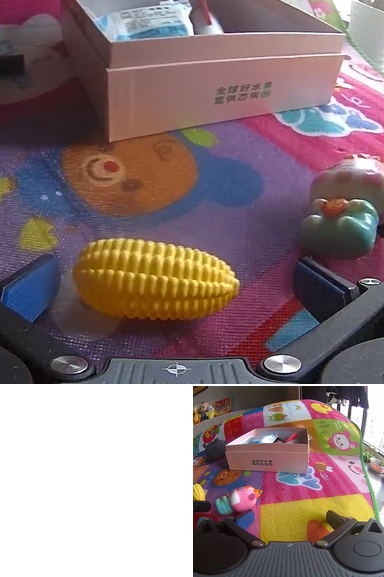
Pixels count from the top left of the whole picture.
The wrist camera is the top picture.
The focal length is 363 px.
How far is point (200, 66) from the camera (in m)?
0.225
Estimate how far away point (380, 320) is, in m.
0.081
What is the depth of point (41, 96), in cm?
28.1
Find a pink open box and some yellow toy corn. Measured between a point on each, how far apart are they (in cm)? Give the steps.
Pink open box: pixel (213, 85), depth ≈ 23.9 cm
Yellow toy corn: pixel (155, 285), depth ≈ 12.1 cm
Gap in the image plane ≈ 10.3 cm
Depth gap = 23.9 - 12.1 = 11.8 cm
Straight-line distance = √(gap in the image plane² + depth gap²) = √(10.3² + 11.8²) = 15.7 cm
